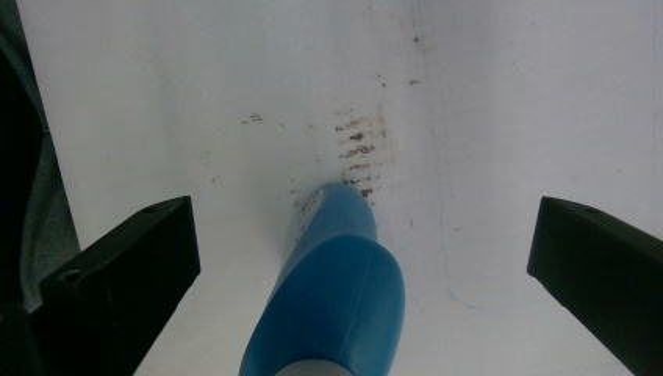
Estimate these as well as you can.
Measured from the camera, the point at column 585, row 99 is 10.5 in away.
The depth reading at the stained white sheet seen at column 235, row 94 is 10.4 in.
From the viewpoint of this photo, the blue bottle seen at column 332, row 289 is 4.6 in away.
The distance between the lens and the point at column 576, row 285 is 3.2 in.
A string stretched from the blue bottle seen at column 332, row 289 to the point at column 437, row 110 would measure 7.7 in.
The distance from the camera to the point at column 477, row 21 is 10.1 in.
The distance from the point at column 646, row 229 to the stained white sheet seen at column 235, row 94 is 14.1 in.
